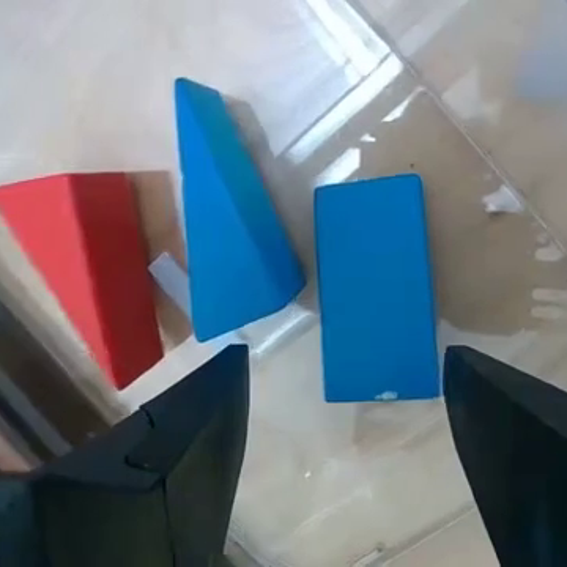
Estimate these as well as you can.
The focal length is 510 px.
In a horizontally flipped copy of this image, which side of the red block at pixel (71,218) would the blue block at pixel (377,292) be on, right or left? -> left
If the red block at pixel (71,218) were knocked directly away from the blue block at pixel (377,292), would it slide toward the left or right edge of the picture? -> left
